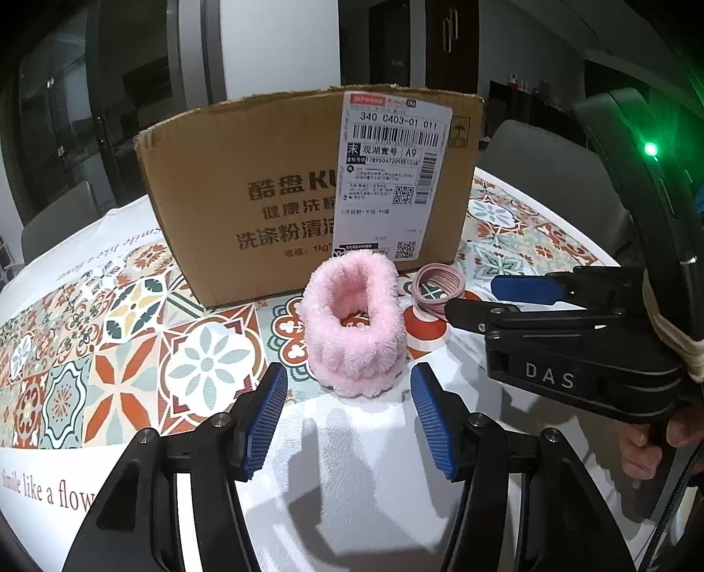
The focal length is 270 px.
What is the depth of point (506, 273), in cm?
23.2
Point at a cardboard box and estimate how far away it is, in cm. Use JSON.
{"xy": [228, 171], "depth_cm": 13.5}
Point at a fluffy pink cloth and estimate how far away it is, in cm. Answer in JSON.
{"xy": [350, 360], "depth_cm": 12.6}
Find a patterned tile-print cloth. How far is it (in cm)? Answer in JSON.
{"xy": [118, 352], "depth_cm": 17.3}
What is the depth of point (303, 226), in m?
0.175
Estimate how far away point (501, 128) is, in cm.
45.0
